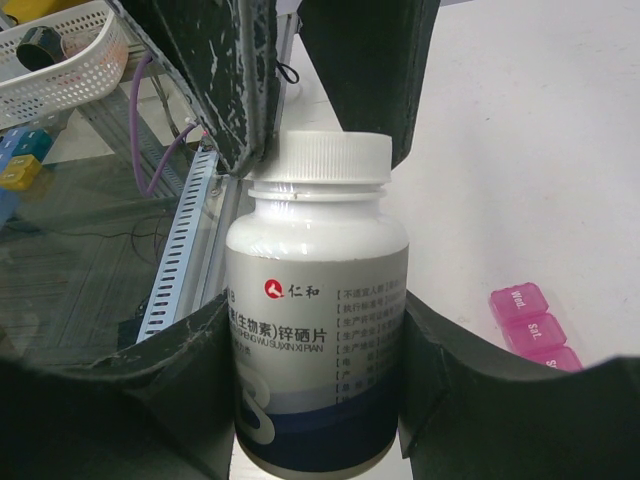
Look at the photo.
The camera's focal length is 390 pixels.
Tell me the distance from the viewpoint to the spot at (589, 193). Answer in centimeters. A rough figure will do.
Around 39 cm.

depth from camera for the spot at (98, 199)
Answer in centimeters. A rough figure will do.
Around 61 cm.

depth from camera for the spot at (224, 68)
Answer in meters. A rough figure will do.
Around 0.08 m.

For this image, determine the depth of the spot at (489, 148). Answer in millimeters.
Around 448 mm.

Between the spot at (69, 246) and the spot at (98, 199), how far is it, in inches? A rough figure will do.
Around 4 in.

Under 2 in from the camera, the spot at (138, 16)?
No.

